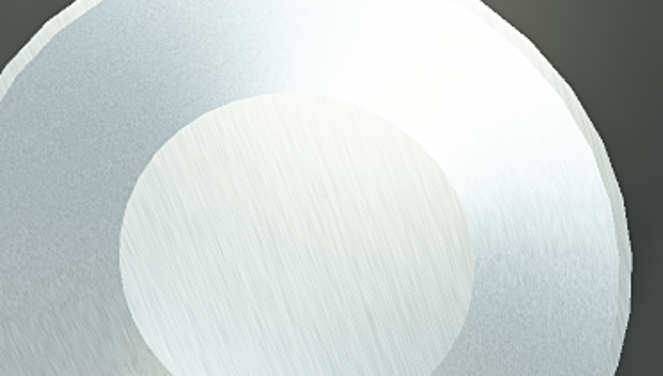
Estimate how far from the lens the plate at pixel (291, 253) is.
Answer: The range from the camera to the plate at pixel (291, 253) is 0.232 metres.
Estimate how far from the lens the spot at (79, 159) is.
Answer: The range from the camera to the spot at (79, 159) is 0.222 metres.
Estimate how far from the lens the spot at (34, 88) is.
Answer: The range from the camera to the spot at (34, 88) is 0.209 metres.
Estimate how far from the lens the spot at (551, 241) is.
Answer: The range from the camera to the spot at (551, 241) is 0.215 metres.
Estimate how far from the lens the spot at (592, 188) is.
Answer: The range from the camera to the spot at (592, 188) is 0.203 metres.
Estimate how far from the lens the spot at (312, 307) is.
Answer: The range from the camera to the spot at (312, 307) is 0.235 metres.
